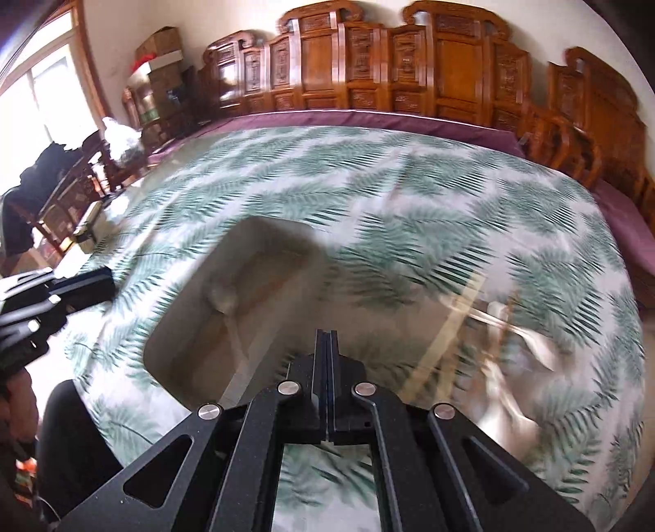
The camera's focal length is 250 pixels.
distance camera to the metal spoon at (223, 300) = 0.26 m
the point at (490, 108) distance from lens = 0.76 m
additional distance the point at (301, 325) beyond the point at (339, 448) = 0.08 m
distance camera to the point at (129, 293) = 0.32 m
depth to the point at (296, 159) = 0.49 m
